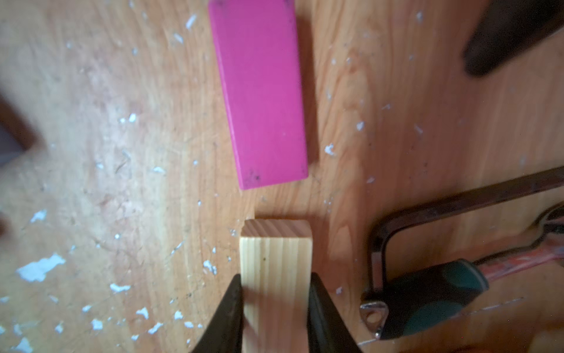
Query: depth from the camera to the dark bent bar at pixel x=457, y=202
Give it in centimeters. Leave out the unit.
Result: 10.7
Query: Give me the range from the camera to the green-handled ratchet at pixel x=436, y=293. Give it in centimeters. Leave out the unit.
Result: 10.1
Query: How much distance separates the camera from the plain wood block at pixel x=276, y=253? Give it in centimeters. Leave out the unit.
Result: 8.1
